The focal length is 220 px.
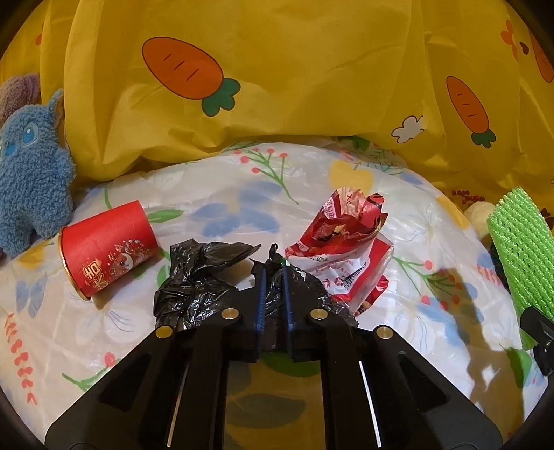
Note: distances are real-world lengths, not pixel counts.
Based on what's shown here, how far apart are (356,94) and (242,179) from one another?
189 millimetres

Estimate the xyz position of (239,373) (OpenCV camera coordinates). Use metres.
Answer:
(-0.024, 0.096, 0.112)

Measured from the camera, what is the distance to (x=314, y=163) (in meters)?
0.275

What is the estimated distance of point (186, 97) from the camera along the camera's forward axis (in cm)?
24.9

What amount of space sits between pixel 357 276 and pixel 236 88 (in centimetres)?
27.9

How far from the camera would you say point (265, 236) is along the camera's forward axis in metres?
0.205

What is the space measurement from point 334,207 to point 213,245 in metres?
0.091

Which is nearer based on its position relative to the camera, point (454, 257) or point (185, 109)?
point (454, 257)

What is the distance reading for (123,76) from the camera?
0.541ft

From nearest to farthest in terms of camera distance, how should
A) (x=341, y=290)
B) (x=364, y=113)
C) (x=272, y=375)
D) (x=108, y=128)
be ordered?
(x=272, y=375) → (x=341, y=290) → (x=108, y=128) → (x=364, y=113)

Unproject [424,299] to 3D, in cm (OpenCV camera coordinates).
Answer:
(13.9, 7.1, 15.7)

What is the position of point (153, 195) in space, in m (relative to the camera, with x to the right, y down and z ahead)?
(-0.150, -0.035, 0.226)

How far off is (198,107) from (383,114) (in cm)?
27.1

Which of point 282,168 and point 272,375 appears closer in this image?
point 272,375

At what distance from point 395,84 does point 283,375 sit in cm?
33.8

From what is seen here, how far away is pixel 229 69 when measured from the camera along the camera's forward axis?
0.235m

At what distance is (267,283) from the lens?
10.8 centimetres

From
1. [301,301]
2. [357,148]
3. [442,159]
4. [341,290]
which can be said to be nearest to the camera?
[301,301]

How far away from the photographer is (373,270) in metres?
0.136

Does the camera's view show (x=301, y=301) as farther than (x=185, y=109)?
No

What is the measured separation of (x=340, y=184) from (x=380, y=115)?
12.8 centimetres

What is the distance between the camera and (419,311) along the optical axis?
0.486ft

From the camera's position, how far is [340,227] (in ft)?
0.442
